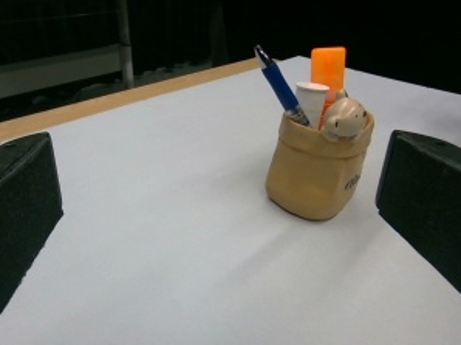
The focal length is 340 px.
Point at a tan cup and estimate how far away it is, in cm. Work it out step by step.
Position in the image: (314, 170)
Opposite edges: (275, 150), (361, 172)
Size in the image = √((361 − 275)² + (172 − 150)²) = 89 px
Real size ≈ 6.9 cm
Distance = focal length × real size ÷ size in the image = 340 × 6.9 ÷ 89 = 26.4 cm
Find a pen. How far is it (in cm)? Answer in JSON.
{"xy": [285, 95], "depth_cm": 25.0}
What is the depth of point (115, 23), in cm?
218.1
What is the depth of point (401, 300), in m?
0.212
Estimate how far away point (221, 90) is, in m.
0.536
